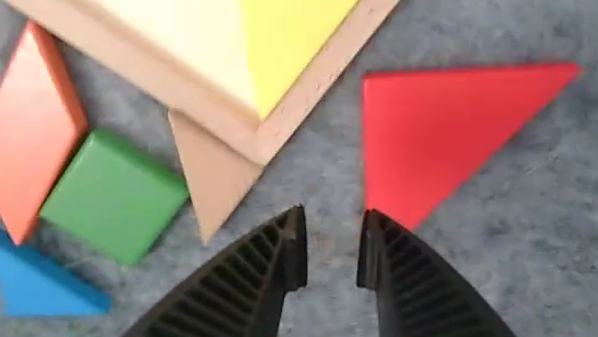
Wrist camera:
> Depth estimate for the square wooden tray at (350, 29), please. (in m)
Depth: 0.153 meters.
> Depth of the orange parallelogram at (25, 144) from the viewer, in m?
Its depth is about 0.160 meters.
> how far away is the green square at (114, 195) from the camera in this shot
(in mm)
Estimated at 168 millimeters.
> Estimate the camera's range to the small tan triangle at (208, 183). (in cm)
16.8 centimeters, roughly.
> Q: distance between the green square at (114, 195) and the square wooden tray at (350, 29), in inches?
~3.7 inches
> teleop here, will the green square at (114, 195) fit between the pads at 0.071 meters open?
yep
